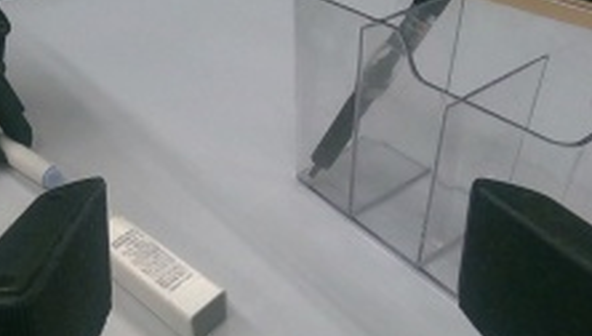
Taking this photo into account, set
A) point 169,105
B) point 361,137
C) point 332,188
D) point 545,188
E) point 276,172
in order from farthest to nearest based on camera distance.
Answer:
1. point 169,105
2. point 276,172
3. point 332,188
4. point 361,137
5. point 545,188

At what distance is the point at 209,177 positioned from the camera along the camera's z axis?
0.303 m

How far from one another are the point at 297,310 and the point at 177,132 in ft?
0.489

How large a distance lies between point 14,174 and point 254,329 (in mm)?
170

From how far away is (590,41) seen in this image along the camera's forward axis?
22.1 cm

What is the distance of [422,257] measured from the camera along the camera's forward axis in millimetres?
247

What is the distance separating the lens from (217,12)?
485 mm

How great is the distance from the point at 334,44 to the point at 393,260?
96mm

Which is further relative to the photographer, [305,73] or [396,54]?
[305,73]

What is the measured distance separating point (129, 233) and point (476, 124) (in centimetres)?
14.0

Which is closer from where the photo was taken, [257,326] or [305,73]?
[257,326]

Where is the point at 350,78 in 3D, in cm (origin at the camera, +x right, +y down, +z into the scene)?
(2.1, -3.5, 23.5)

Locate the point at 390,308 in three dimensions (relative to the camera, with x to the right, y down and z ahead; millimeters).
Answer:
(37, 56, 237)

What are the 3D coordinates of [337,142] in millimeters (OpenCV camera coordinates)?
(17, -11, 261)

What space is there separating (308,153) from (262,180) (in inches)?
1.30

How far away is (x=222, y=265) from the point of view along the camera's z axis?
9.95 inches

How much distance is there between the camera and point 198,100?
367 mm

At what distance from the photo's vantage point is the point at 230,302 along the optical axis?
9.30 inches

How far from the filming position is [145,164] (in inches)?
12.29

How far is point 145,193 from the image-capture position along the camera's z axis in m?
0.291

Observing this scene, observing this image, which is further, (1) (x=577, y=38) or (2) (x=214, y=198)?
(2) (x=214, y=198)

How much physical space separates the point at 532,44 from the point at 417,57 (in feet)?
0.144

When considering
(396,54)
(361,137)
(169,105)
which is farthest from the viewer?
(169,105)
